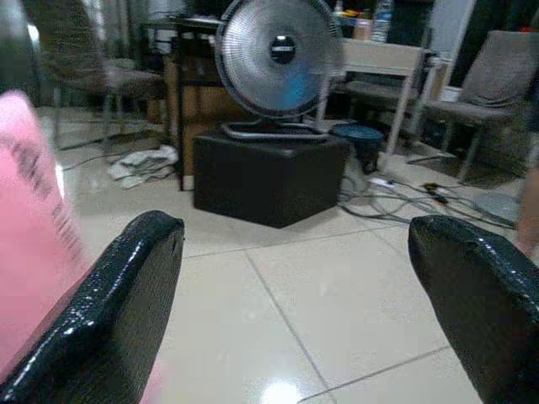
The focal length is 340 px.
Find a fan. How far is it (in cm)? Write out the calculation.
Pixel: (280, 56)
Edge pixels: (218, 69), (342, 69)
Size in the image = 342 - 218 = 124 px
Actual size ≈ 43.9 cm
Distance from the camera = focal length * actual size / size in the image = 340 * 43.9 / 124 = 120.4 cm
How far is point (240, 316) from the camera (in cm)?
88.8
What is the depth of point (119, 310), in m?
0.061
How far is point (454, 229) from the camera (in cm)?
8.1
